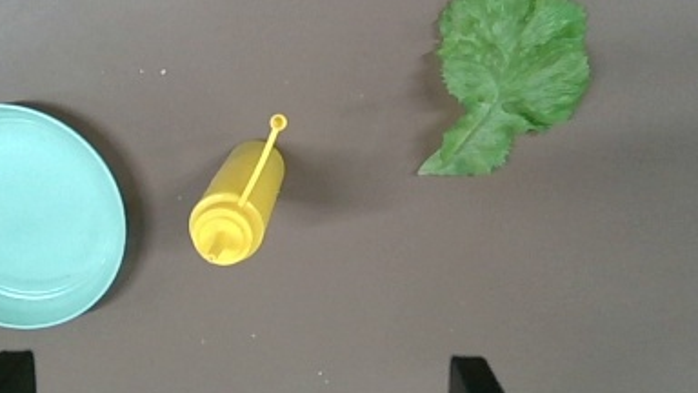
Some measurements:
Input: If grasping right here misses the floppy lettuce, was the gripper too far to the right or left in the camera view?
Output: Left.
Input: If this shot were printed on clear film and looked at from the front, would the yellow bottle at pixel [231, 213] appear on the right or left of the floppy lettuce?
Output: Left.
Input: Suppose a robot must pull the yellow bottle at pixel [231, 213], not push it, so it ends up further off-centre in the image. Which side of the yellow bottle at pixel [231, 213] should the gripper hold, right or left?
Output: Left.
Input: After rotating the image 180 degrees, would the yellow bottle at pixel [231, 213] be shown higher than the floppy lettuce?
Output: Yes.
